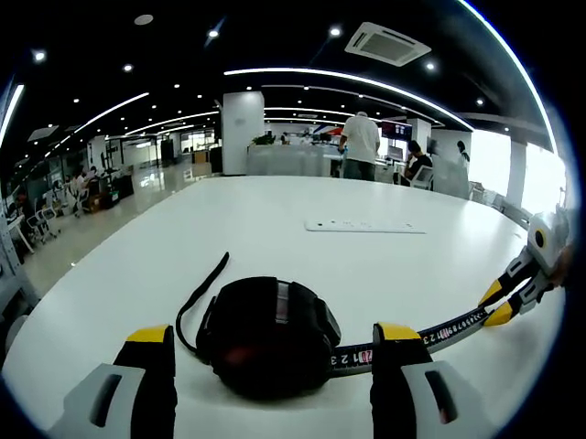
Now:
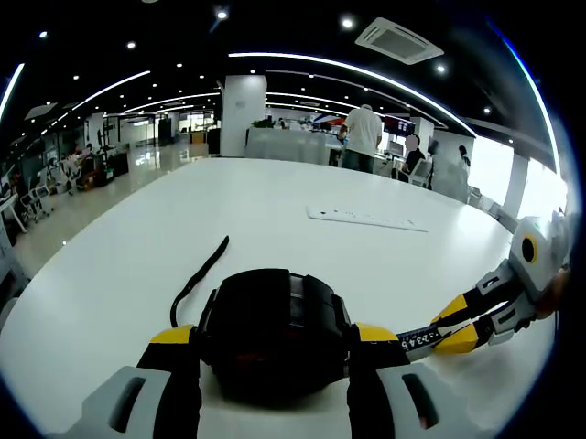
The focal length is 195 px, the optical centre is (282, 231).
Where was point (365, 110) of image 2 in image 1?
[361, 117]
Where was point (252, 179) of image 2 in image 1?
[253, 196]
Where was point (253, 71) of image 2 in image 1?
[249, 88]
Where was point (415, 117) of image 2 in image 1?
[411, 119]
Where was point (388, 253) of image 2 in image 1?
[387, 258]
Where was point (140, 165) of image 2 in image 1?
[145, 187]
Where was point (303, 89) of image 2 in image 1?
[300, 101]
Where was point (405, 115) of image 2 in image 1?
[401, 118]
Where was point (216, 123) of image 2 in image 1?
[217, 141]
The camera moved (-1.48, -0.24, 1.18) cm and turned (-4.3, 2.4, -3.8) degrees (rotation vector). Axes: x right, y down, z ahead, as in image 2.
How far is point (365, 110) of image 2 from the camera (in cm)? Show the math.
In image 1: (361, 117)
Lens distortion: too large to triangulate
Depth by eye ≈ 212.6 cm
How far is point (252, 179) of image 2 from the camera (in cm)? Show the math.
In image 1: (253, 196)
Lens distortion: small
With the camera's turn undone = (253, 196) rotated by (4.3, -2.4, 3.8) degrees = (247, 178)
Shift in x = 247 − 252 = -5 px, too small to triangulate
Depth by eye ≈ 53.2 cm
